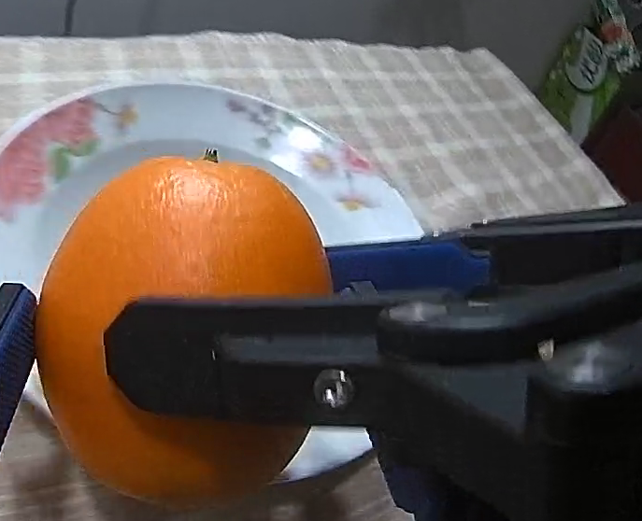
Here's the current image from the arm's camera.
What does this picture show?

A black and blue gripper is around an orange fruit, with a white plate and a checked cloth behind it.

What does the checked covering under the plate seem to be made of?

It seems to be made of fabric.

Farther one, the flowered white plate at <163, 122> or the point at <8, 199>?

flowered white plate at <163, 122>

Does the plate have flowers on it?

Yes, the plate has flowers on it.

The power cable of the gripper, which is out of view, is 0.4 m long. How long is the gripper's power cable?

The gripper's power cable is 0.4 m long.

